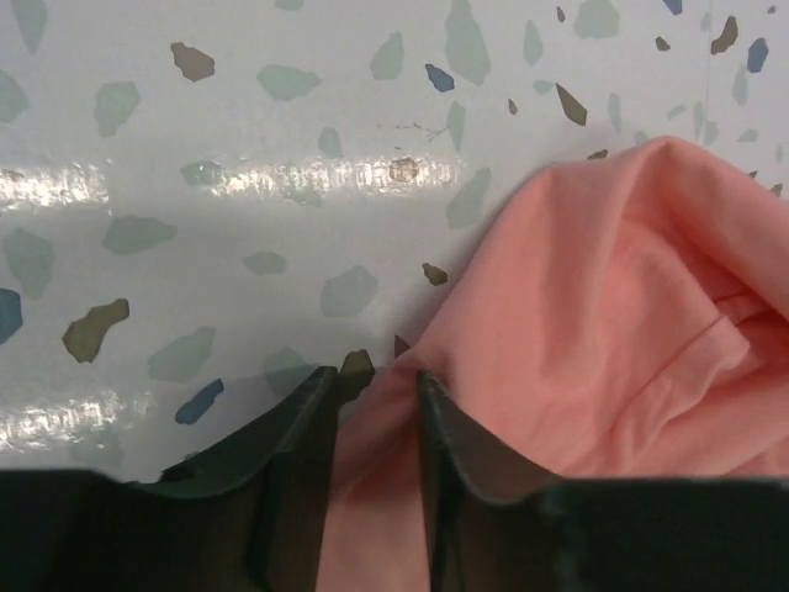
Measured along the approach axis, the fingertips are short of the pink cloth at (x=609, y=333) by 2.7 centimeters.
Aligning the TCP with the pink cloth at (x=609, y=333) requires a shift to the right.
